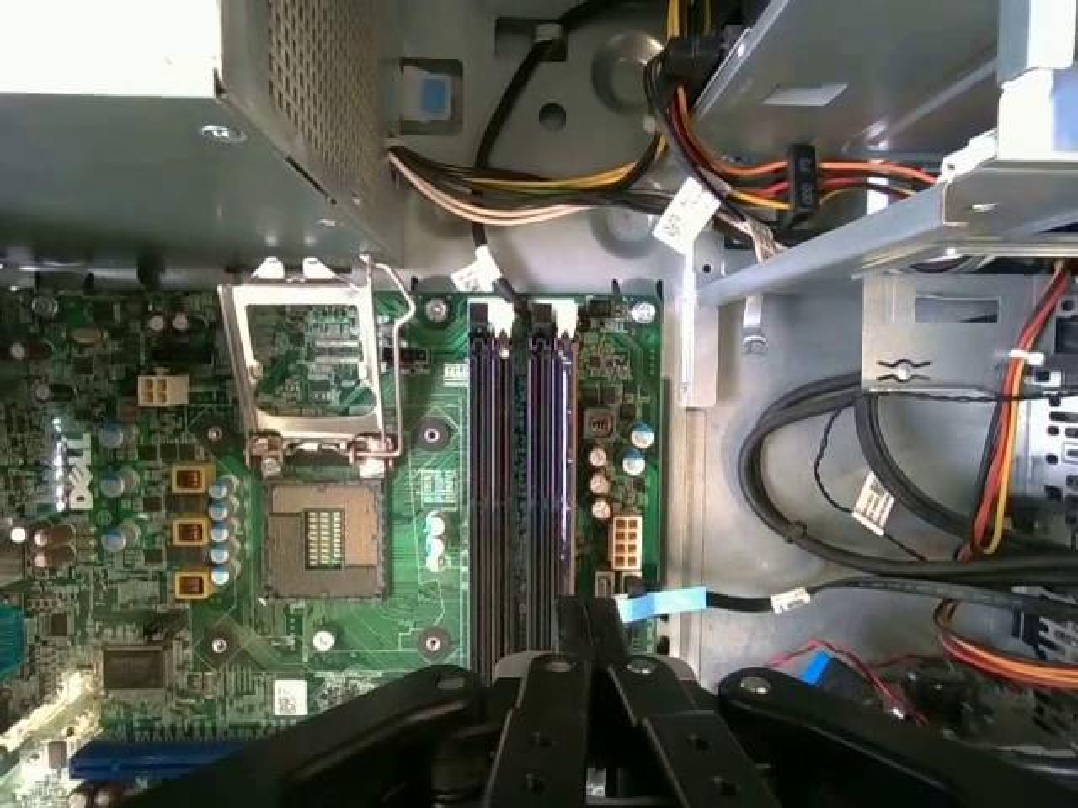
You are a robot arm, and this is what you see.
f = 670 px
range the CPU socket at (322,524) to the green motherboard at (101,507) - 76 mm.
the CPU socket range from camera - 231 mm.
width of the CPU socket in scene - 41 mm.
